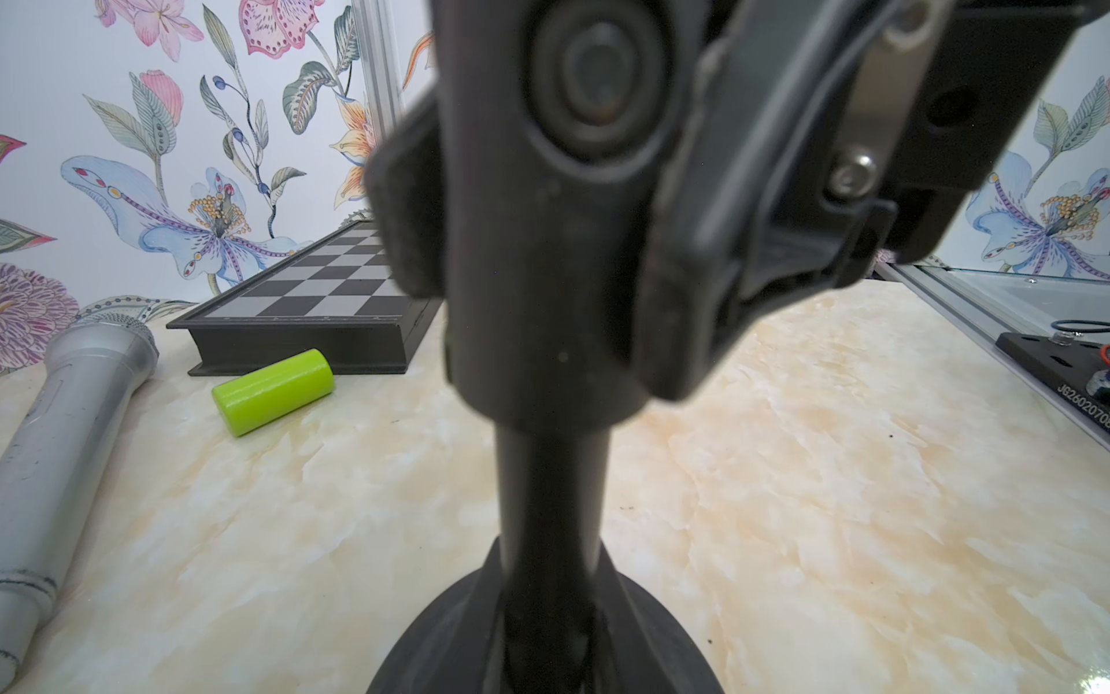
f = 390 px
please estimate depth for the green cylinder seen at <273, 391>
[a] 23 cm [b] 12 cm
a
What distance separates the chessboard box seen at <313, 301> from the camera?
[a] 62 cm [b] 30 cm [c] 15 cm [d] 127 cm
b
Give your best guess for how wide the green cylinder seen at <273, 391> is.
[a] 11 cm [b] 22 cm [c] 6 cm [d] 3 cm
d
